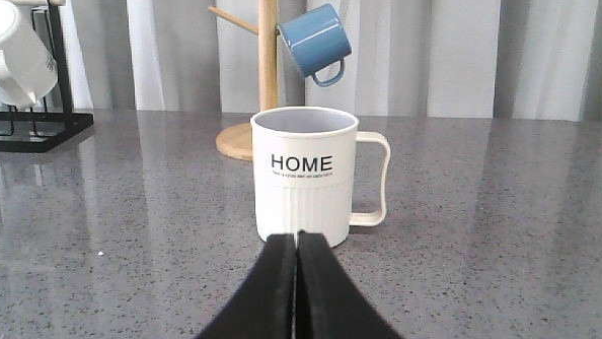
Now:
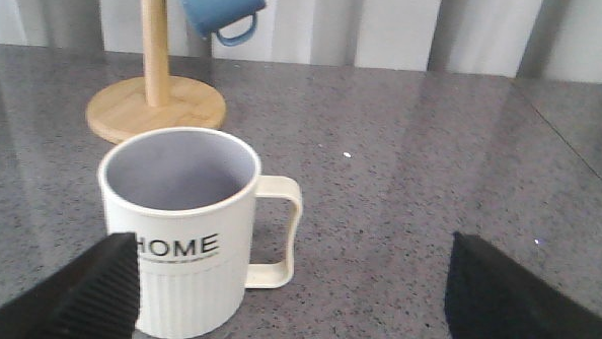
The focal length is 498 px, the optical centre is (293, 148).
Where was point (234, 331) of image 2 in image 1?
[343, 252]
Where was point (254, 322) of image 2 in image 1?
[358, 248]
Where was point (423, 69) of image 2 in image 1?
[489, 117]
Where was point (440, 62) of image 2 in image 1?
[505, 112]
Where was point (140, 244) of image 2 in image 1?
[279, 162]
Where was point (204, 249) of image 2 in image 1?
[322, 167]
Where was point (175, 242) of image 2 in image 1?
[304, 158]
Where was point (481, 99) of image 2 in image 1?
[545, 134]
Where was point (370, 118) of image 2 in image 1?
[443, 145]
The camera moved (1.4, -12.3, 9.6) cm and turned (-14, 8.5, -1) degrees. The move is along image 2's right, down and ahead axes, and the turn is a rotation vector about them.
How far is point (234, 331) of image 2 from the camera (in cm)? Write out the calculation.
Match in image 1: (343, 252)
Lens distortion: small
Corrected for the turn = (343, 252) rotated by (14, -8.5, 1) degrees = (268, 129)
Shift in y = 129 - 331 = -202 px
Pixels from centre = 129 - 148 = -19 px
Depth = (focal length * move down - pixels from centre * move ahead) / shift = (498 * (-12.3) - (-19) * 9.6) / (-202) = (-6125.4 - (-182.4)) / (-202) = -5943 / (-202) = 29.4 cm
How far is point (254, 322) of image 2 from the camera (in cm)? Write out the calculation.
Match in image 1: (358, 248)
Lens distortion: small
Corrected for the turn = (358, 248) rotated by (14, -8.5, 1) degrees = (282, 125)
Shift in y = 125 - 322 = -197 px
Pixels from centre = 125 - 148 = -23 px
Depth = (focal length * move down - pixels from centre * move ahead) / shift = (498 * (-12.3) - (-23) * 9.6) / (-197) = (-6125.4 - (-220.8)) / (-197) = -5904.6 / (-197) = 30.0 cm
